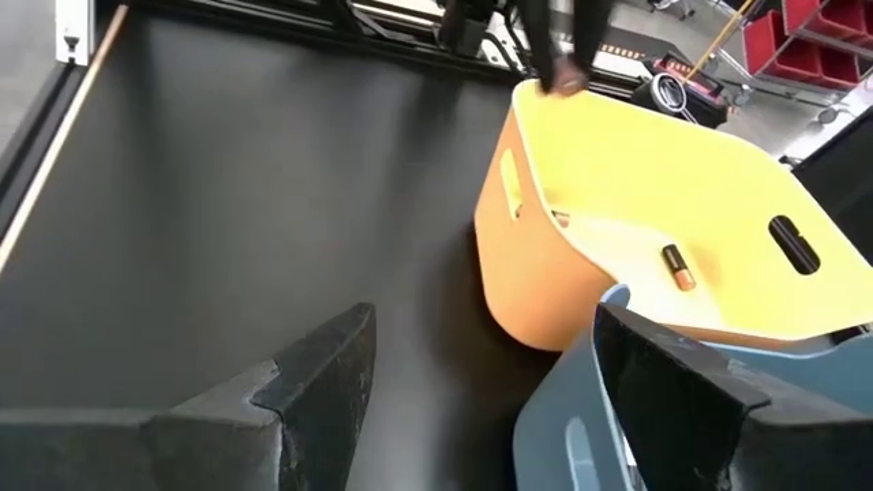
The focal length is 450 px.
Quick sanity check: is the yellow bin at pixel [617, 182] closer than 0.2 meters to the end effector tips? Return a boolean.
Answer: False
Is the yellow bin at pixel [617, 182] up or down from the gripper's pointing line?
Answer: Down
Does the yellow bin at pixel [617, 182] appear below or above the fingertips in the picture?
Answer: Above
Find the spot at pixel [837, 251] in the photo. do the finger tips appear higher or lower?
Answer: Lower
